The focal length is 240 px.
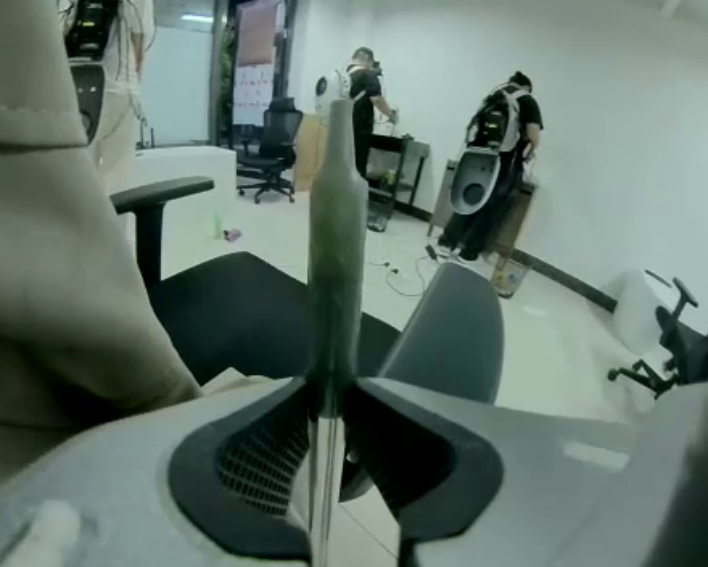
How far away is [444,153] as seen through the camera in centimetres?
224.4

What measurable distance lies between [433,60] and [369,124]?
113.3cm

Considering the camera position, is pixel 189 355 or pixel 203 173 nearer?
pixel 189 355

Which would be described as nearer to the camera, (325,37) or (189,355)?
(189,355)

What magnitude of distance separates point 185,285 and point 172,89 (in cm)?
256.0

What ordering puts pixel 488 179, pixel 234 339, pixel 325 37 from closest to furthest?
1. pixel 234 339
2. pixel 488 179
3. pixel 325 37

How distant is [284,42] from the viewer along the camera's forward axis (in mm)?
2006

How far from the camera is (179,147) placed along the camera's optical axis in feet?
5.795

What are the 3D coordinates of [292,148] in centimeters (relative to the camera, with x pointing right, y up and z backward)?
(-63.5, 142.1, -227.2)

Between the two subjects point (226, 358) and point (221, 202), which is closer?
point (226, 358)

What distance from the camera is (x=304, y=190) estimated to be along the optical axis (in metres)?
2.883

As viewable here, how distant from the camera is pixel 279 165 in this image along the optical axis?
7.151 ft

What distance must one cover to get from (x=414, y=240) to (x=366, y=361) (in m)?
1.839

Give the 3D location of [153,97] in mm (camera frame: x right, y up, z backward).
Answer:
(-1850, 1735, -1433)

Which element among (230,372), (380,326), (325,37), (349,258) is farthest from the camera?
(325,37)

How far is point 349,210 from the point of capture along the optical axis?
77mm

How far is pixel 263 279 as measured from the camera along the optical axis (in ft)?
1.727

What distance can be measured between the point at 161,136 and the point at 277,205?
1.409 meters

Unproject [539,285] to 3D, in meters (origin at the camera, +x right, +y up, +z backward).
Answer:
(1.562, -0.045, -1.813)

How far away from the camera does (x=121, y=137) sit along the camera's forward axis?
0.748 metres

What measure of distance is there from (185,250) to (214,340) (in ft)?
4.304

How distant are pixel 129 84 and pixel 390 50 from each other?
106.21 inches

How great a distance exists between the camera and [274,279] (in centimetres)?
53.9
